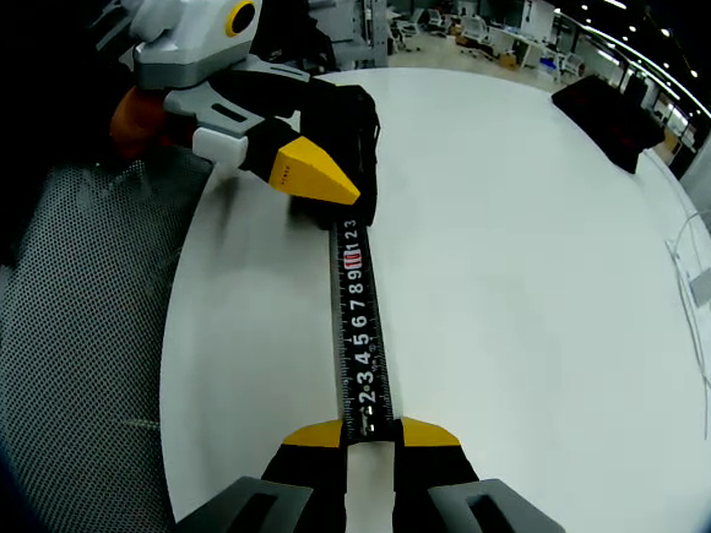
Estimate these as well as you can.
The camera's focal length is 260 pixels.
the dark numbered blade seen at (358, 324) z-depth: 0.123 m
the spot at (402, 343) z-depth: 0.138 m
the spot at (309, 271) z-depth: 0.167 m
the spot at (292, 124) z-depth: 0.299 m
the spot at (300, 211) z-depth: 0.195 m
